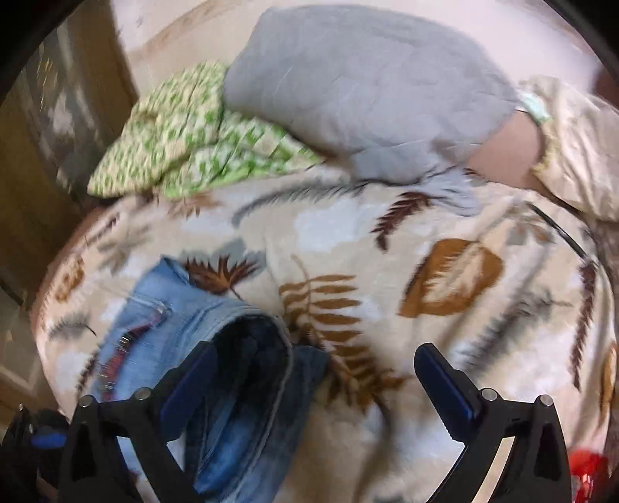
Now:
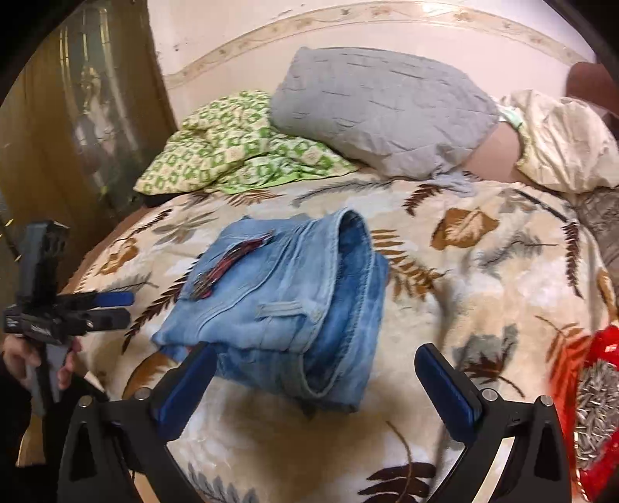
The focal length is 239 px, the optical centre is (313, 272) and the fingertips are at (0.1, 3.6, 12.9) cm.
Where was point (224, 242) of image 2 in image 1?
[130, 309]
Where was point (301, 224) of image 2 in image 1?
[194, 308]
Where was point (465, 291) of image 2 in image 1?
[412, 449]
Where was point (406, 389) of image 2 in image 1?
out of view
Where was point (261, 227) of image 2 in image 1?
[163, 295]
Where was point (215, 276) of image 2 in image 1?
[110, 375]
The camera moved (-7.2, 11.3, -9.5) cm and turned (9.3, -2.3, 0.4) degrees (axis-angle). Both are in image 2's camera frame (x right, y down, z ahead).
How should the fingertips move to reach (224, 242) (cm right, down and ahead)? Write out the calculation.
In image 1: (130, 309)
Lens distortion: too large to triangulate
Depth by eye ≈ 27.8 cm
Right of the camera ≈ -11.0 cm
Down from the camera ≈ -3.7 cm
Offset = (right, down, depth) - fingertips = (-11.0, -3.7, 27.8) - (0.1, 3.6, 12.9) = (-11.1, -7.3, 14.9) cm
Would the fingertips close on that exact spot? no
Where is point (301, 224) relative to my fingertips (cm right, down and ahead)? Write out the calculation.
In image 1: (194, 308)
Lens distortion: large, but it mostly cancels out here
Without the rotation = (194, 308) rotated by (-9.3, 2.3, -0.4) degrees = (202, 349)
Parallax in y = 349 - 224 = 125 px
Pixels from centre = 349 - 272 = 77 px
Depth = (focal length * move down - pixels from centre * move ahead) / parallax = (239 * 11.3 - 77 * (-9.5)) / 125 = (2700.7 - (-731.5)) / 125 = 3432.2 / 125 = 27.5 cm
Right of the camera ≈ -1.4 cm
Down from the camera ≈ -5.7 cm
Offset = (right, down, depth) - fingertips = (-1.4, -5.7, 27.5) - (0.1, 3.6, 12.9) = (-1.5, -9.3, 14.6) cm
Would the fingertips close on that exact spot? no
